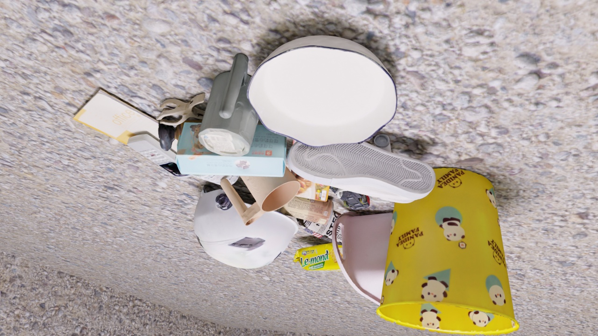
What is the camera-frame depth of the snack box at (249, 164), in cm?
70.6
